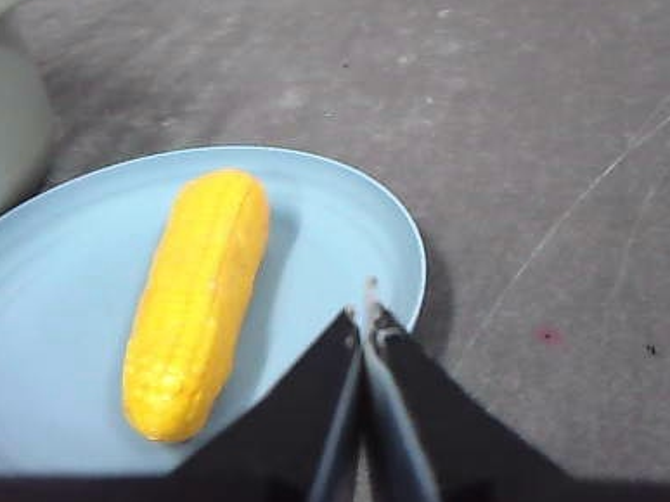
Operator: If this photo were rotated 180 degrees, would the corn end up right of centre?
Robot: yes
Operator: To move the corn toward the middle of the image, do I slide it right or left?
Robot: right
